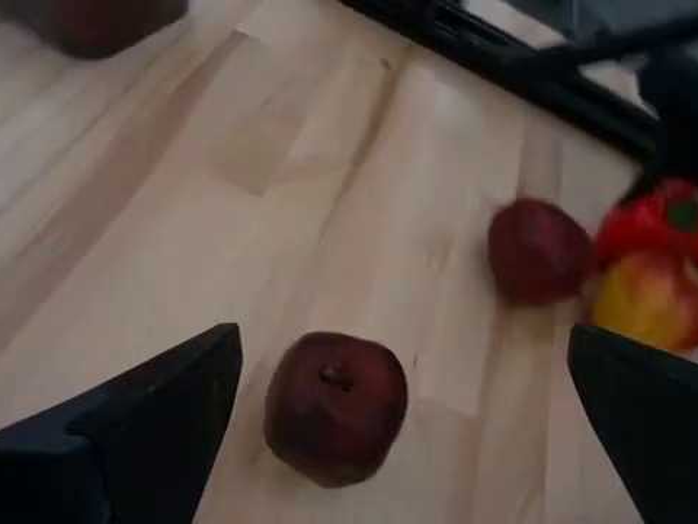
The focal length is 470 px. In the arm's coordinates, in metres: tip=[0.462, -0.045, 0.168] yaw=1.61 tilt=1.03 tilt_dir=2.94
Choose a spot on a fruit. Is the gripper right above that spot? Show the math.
Fruit: at (338, 387)
Spot straight below the gripper: (297, 460)
Offset right in the image ≈ 0.010 m
Offset up in the image ≈ 0.026 m
Image right, in the arm's axes = (cos(yaw), sin(yaw)) = (cos(1.61), sin(1.61)) = (-0.039, 0.999)
Image up, in the arm's axes = (-sin(yaw), cos(yaw)) = (-0.999, -0.039)
Move = offset right × image right + offset up × image up = 0.010 × (-0.039, 0.999) + 0.026 × (-0.999, -0.039) = (-0.026, 0.009) m
Goal = tip + move = (0.462, -0.045) + (-0.026, 0.009) = (0.436, -0.036) m
Length of the move = √((-0.026)² + 0.009²) = 0.028 m
Lined up (within 0.02 m)? 0.028 ≥ 0.02, so no
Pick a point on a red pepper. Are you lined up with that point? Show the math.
Red pepper: at (666, 223)
Spot straight below the gripper: (297, 460)
Offset right in the image ≈ 0.232 m
Offset up in the image ≈ 0.163 m
Image right, in the arm's axes = (cos(yaw), sin(yaw)) = (cos(1.61), sin(1.61)) = (-0.039, 0.999)
Image up, in the arm's axes = (-sin(yaw), cos(yaw)) = (-0.999, -0.039)
Move = offset right × image right + offset up × image up = 0.232 × (-0.039, 0.999) + 0.163 × (-0.999, -0.039) = (-0.172, 0.225) m
Goal = tip + move = (0.462, -0.045) + (-0.172, 0.225) = (0.290, 0.180) m
Length of the move = √((-0.172)² + 0.225²) = 0.283 m
Lined up (within 0.02 m)? 0.283 ≥ 0.02, so no
